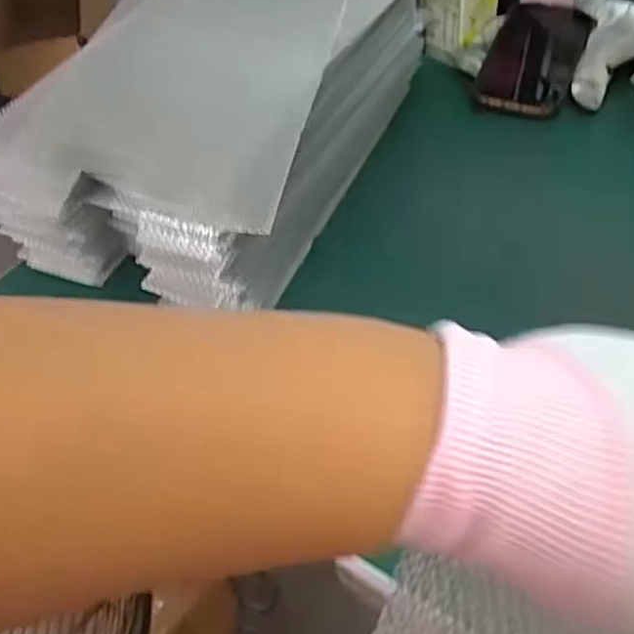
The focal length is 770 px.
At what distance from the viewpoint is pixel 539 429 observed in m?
0.193

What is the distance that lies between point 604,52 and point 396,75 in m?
0.193

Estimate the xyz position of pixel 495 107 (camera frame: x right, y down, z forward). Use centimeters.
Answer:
(16.2, -19.0, 69.7)

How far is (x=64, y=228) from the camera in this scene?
56.3 cm

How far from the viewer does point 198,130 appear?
543 millimetres

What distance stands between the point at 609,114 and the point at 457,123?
0.433ft

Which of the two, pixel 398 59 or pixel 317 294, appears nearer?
pixel 317 294

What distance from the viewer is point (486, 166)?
645mm

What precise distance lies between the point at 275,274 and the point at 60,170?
171mm

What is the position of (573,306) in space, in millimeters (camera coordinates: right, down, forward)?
(190, -8, 574)

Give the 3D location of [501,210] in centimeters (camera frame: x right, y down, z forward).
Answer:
(14.7, -8.5, 61.5)

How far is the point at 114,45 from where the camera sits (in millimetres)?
609

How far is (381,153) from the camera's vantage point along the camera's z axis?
672 mm

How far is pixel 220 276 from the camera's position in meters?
0.499

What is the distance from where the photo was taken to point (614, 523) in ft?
0.628

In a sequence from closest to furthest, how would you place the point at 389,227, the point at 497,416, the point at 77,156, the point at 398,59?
1. the point at 497,416
2. the point at 77,156
3. the point at 389,227
4. the point at 398,59

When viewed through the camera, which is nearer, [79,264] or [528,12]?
[79,264]

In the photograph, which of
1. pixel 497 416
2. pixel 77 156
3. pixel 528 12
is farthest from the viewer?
pixel 528 12

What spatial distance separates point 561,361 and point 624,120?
1.755ft

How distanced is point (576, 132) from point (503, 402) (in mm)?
536

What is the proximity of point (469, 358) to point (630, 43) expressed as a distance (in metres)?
0.613

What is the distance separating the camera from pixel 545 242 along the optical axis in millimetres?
598

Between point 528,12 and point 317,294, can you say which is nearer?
point 317,294
